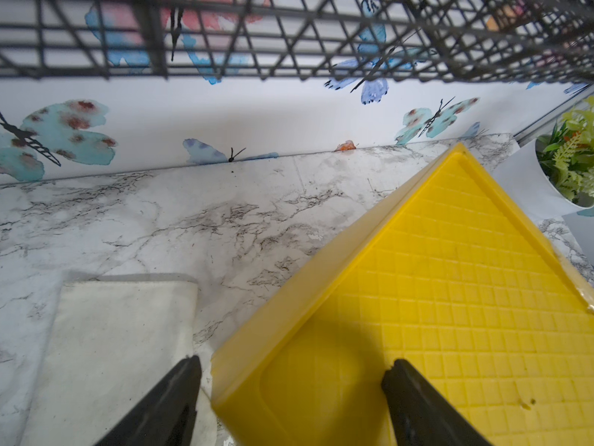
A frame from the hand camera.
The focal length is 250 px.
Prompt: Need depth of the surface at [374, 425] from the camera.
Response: 85 mm

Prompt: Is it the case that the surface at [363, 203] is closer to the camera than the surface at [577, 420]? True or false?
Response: false

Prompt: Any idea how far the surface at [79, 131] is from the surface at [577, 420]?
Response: 396 mm

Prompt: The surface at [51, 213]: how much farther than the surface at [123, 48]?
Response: 83 mm

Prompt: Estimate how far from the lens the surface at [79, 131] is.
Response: 237 mm

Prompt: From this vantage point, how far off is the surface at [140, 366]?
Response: 243 mm

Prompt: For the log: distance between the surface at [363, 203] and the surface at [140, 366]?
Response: 350 mm

